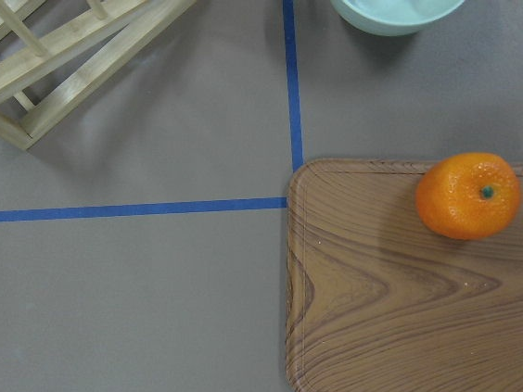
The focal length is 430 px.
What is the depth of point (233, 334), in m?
0.386
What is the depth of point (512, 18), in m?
0.403
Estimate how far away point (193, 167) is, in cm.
40.2
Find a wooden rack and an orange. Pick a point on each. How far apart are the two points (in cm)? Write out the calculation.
Wooden rack: at (51, 56), depth ≈ 32.9 cm
Orange: at (468, 196), depth ≈ 33.4 cm
Gap across the image ≈ 33.9 cm
Depth gap = 33.4 − 32.9 = 0.5 cm
Total distance = √(gap across the image² + depth gap²) = √(33.9² + 0.5²) = 33.9 cm
